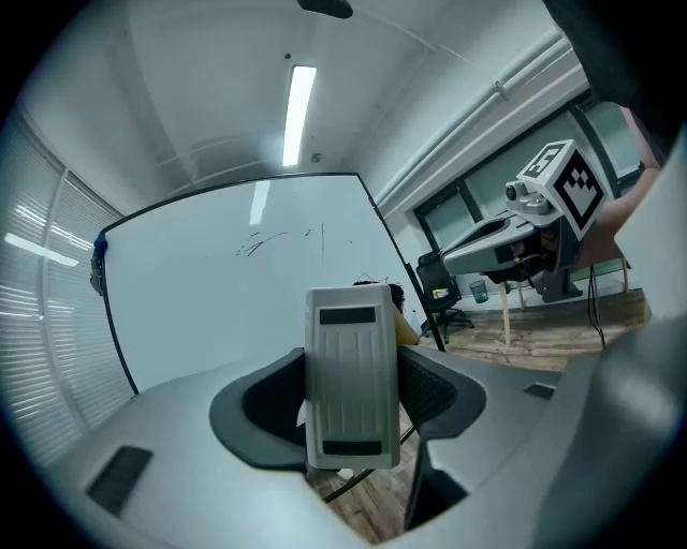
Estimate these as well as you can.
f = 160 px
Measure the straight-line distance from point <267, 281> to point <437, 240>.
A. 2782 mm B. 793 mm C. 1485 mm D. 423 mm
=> A.
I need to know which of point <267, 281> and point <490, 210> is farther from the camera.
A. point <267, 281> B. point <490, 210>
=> B.
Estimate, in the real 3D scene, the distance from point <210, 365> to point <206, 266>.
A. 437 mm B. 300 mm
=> B.
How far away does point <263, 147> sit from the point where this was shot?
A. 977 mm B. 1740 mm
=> B.
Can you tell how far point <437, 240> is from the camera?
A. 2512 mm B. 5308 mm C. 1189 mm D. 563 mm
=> A.
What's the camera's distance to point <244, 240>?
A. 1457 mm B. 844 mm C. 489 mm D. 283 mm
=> C.
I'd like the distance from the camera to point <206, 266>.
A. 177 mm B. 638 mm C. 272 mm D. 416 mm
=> D.
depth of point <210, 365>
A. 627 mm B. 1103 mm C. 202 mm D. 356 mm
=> D.
